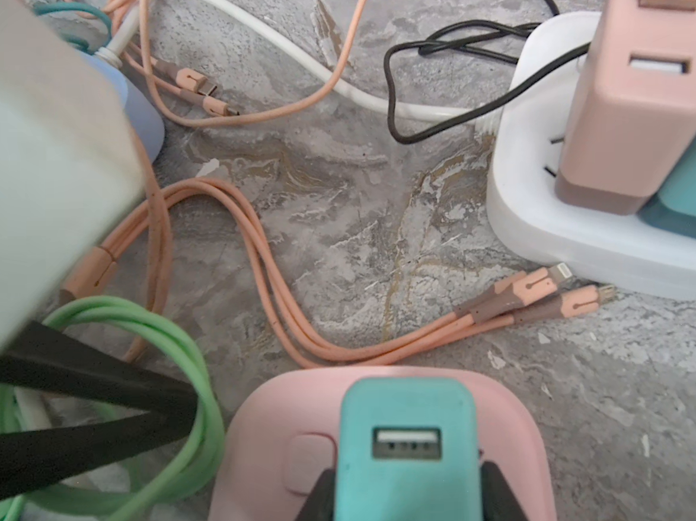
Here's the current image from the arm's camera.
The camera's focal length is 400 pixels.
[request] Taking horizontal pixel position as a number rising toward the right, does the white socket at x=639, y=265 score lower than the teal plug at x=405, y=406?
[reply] No.
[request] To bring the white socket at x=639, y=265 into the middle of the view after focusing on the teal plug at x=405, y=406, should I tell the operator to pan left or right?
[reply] Right.
